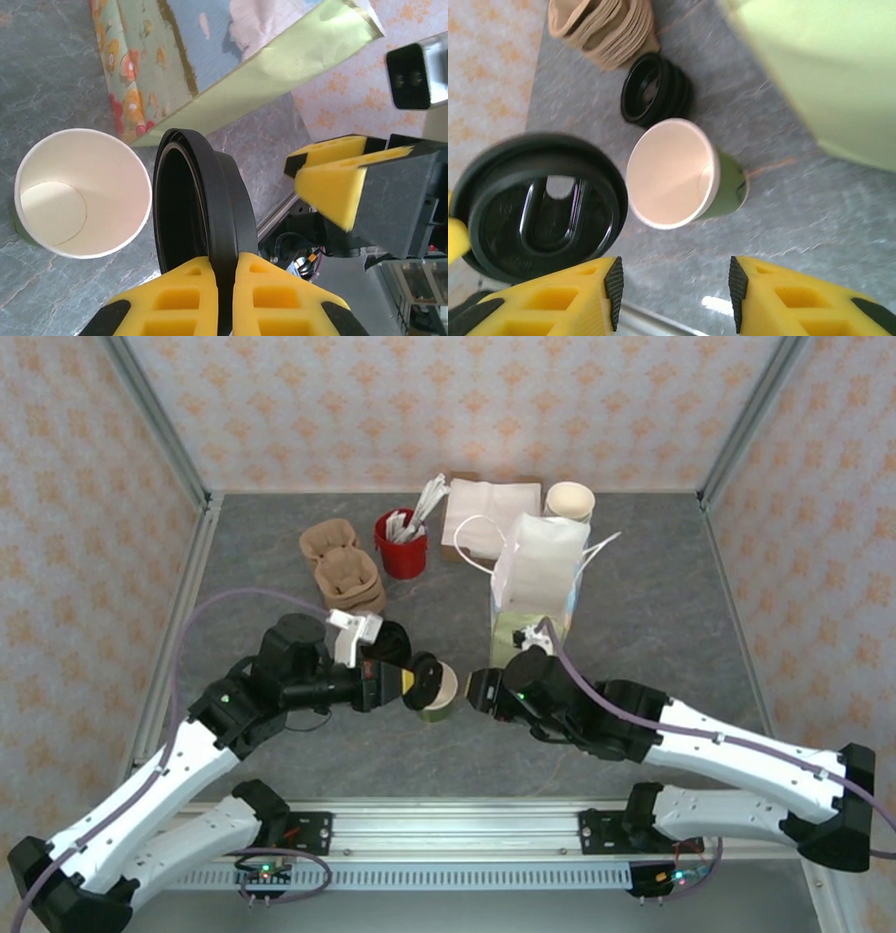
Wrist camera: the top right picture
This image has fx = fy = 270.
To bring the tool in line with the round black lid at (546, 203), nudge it left.
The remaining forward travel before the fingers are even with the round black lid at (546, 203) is 2 inches.
